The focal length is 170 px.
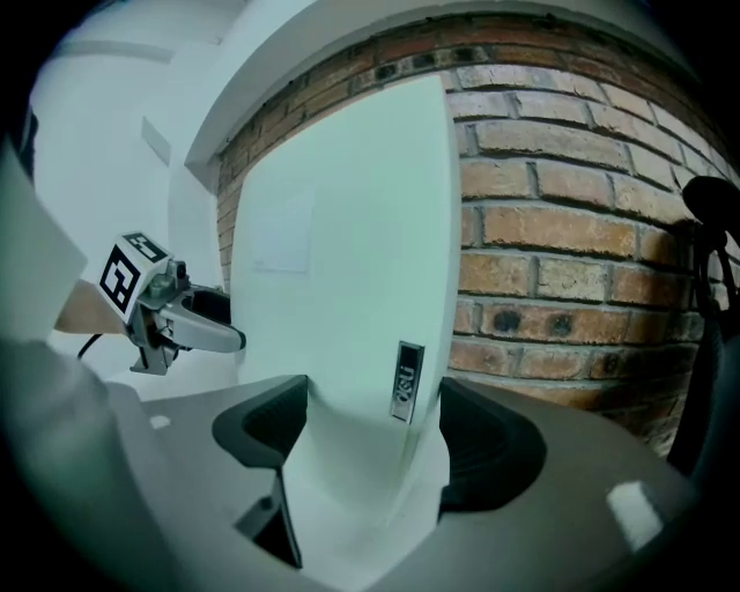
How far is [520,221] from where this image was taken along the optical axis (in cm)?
16.1

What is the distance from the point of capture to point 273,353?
0.366 feet

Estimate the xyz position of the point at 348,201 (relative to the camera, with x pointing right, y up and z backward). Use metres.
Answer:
(-0.012, 0.044, -0.079)

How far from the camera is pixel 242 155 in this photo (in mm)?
388

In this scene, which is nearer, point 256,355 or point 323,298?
point 323,298

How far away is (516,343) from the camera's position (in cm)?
18.7

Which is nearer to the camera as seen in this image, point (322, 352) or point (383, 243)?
point (383, 243)

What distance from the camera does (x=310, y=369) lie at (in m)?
0.095

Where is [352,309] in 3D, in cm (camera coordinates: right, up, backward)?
(-1.0, -0.8, -7.9)

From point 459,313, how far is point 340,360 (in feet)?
0.616

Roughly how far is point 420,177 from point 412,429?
0.343ft

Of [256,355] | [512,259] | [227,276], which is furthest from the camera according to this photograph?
[227,276]

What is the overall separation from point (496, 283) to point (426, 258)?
18.4cm

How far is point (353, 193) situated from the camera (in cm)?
7.7

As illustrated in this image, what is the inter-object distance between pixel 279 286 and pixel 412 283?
0.086 meters

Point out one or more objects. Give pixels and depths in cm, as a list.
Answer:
- small dark label (405, 378): 6.5 cm

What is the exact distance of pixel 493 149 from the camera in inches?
6.05

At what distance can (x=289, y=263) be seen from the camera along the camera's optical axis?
0.329 feet
